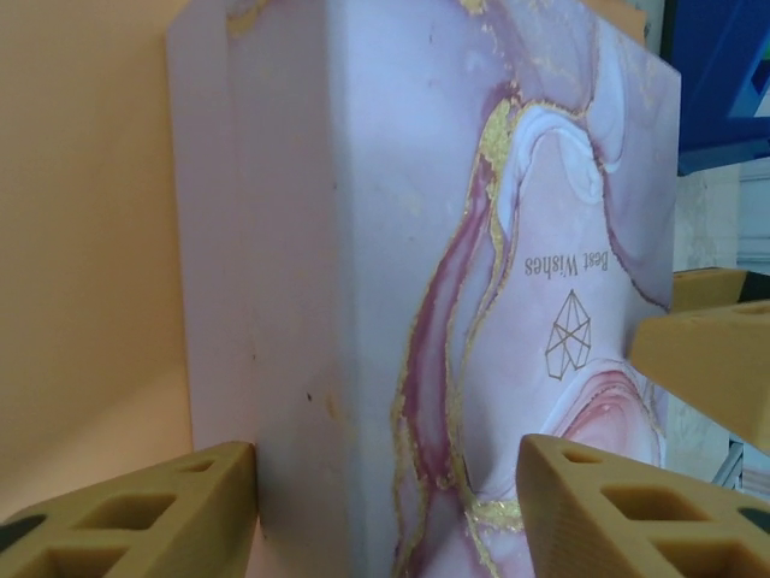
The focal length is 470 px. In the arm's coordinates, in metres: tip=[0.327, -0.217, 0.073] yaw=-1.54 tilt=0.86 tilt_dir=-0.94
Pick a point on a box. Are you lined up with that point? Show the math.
Box: pixel (421, 302)
Spot straight below the gripper: (384, 457)
Offset right in the picture ≈ -0.008 m, ignoring height (the point only appears right of the landing spot because of the viewpoint)
Offset up in the picture ≈ 0.031 m
Picture right, in the arm's axes = (cos(yaw), sin(yaw)) = (cos(-1.54), sin(-1.54)) = (0.031, -1.000)
Picture up, in the arm's axes = (-sin(yaw), cos(yaw)) = (1.000, 0.031)
Move = offset right × picture right + offset up × picture up = -0.008 × (0.031, -1.000) + 0.031 × (1.000, 0.031) = (0.031, 0.009) m
Target = tip + move = (0.327, -0.217) + (0.031, 0.009) = (0.358, -0.208) m
Distance to move = √(0.031² + 0.009²) = 0.032 m
Lined up (within 0.02 m)? 0.032 ≥ 0.02, so no
